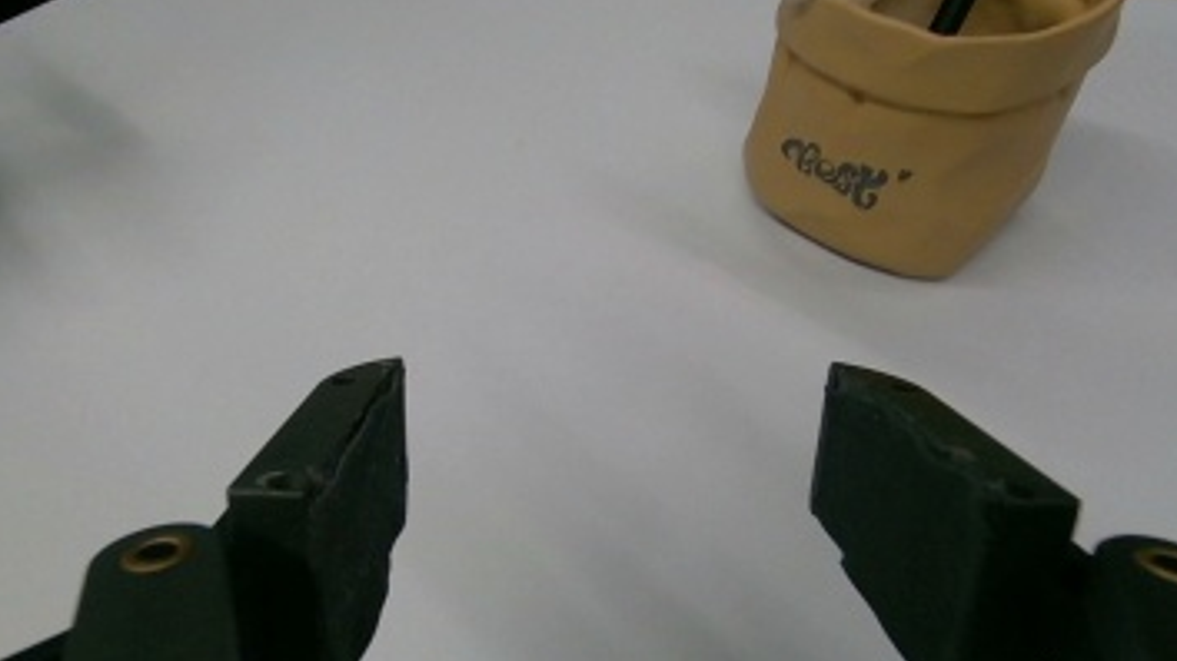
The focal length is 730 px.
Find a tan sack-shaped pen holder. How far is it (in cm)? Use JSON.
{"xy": [906, 127], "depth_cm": 18.0}
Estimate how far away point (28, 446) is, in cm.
24.0
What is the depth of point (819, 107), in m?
0.194
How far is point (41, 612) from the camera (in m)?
0.200
